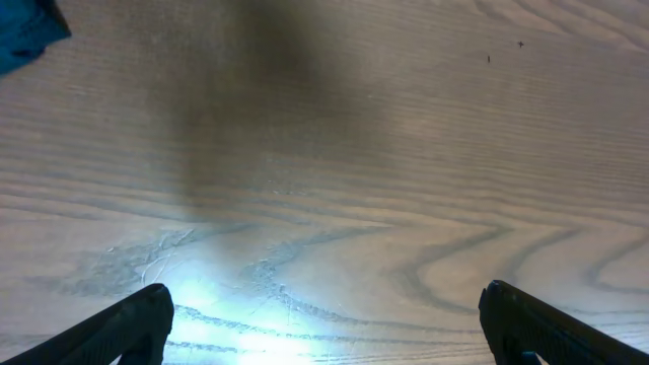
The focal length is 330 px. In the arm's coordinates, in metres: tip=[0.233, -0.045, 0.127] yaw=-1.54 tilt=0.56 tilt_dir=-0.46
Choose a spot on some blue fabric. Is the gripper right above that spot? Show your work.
Blue fabric: pixel (32, 25)
Where the gripper would land: (268, 237)
Gap right in the image ≈ -0.133 m
Gap up in the image ≈ 0.121 m
Image right, in the arm's axes = (cos(yaw), sin(yaw)) = (cos(-1.54), sin(-1.54)) = (0.031, -1.000)
Image up, in the arm's axes = (-sin(yaw), cos(yaw)) = (1.000, 0.031)
Move = gap right × image right + gap up × image up = -0.133 × (0.031, -1.000) + 0.121 × (1.000, 0.031) = (0.117, 0.137) m
New position = tip + move = (0.233, -0.045) + (0.117, 0.137) = (0.350, 0.092) m
Length of the move = √(0.117² + 0.137²) = 0.180 m
Lined up (within 0.02 m)? 0.180 ≥ 0.02, so no
